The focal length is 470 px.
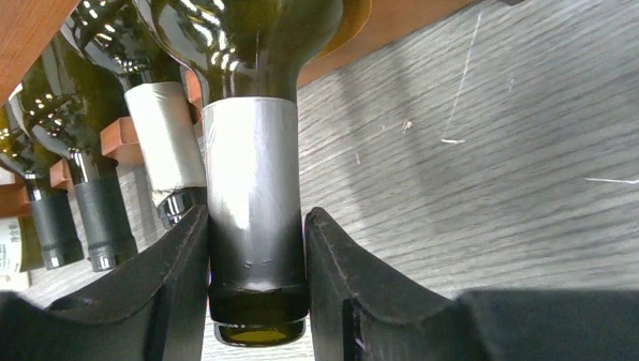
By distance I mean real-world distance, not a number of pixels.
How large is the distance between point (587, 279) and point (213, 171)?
11.4 cm

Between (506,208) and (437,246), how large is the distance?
1.14 inches

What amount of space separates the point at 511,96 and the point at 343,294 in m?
0.10

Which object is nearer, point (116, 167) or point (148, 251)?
point (148, 251)

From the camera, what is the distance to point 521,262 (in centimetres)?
15.8

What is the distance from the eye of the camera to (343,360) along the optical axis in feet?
0.23

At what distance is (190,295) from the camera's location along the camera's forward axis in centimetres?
9.5

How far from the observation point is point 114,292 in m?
0.08

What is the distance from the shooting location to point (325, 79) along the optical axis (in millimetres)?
203

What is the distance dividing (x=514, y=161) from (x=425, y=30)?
0.183 feet

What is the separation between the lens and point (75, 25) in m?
0.21

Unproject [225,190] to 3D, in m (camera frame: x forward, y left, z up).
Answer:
(0.125, 0.026, -0.003)

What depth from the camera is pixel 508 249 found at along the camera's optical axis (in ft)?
0.53

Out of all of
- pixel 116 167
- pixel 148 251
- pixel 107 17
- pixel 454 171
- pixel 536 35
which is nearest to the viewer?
pixel 148 251

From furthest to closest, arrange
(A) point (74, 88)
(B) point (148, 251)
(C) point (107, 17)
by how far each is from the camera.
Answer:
(A) point (74, 88) → (C) point (107, 17) → (B) point (148, 251)

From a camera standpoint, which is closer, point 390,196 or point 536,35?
point 536,35

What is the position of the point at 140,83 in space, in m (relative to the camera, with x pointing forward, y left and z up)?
(0.216, 0.087, 0.047)

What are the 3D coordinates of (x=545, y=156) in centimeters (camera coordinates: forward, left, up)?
(15.0, -6.9, 0.7)

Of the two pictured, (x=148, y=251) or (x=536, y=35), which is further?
(x=536, y=35)

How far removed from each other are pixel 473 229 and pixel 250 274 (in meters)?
0.08

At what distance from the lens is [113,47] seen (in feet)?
0.70

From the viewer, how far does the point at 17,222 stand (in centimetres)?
39.6

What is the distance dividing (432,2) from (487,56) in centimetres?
2.6
